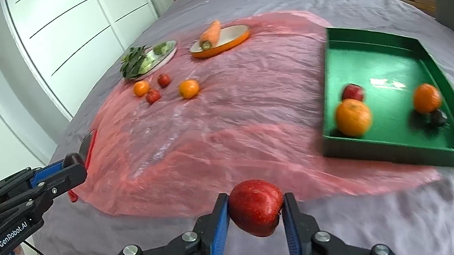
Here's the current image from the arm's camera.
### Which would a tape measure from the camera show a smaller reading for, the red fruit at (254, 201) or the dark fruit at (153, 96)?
the red fruit

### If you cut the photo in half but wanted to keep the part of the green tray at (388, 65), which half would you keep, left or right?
right

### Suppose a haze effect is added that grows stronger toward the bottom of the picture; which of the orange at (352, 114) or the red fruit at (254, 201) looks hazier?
the red fruit

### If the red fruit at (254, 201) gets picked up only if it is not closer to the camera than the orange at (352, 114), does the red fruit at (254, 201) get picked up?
no

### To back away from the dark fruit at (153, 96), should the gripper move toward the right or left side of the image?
right

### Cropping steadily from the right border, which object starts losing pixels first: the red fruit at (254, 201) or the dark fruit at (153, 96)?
the red fruit

